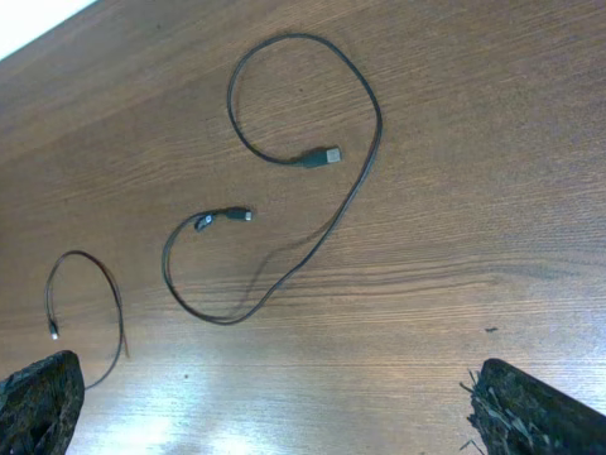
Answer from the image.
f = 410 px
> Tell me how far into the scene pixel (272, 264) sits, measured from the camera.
45.1 centimeters
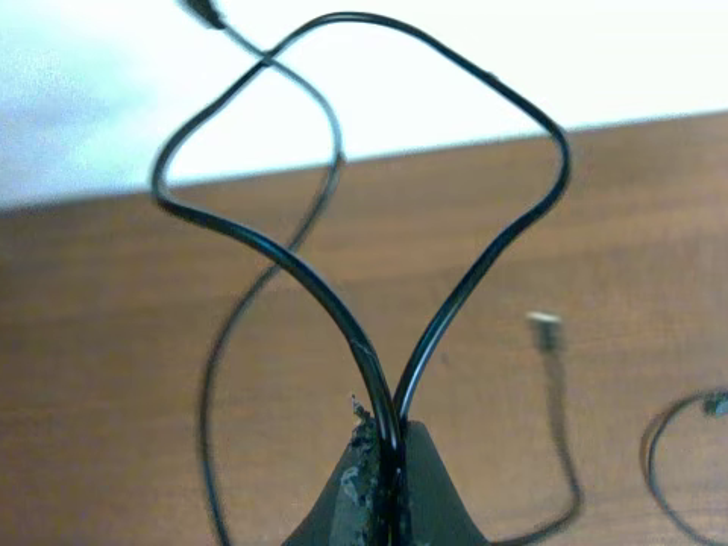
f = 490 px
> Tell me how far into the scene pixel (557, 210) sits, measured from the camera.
49.9 centimeters
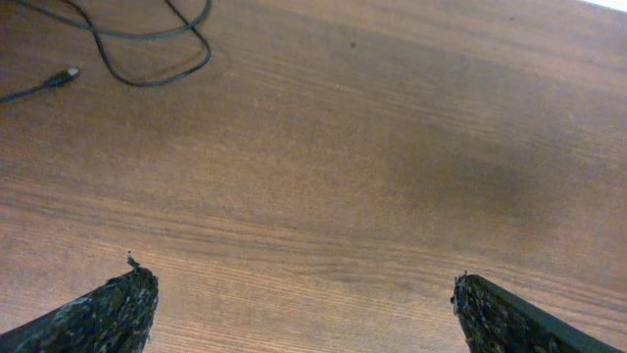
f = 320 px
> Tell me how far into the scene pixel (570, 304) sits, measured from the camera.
29.1 centimeters
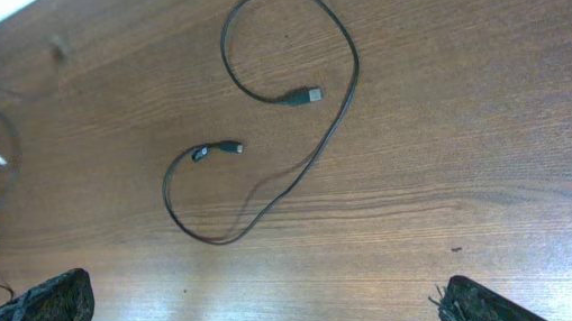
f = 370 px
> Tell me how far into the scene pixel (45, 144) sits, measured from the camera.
61.0 centimeters
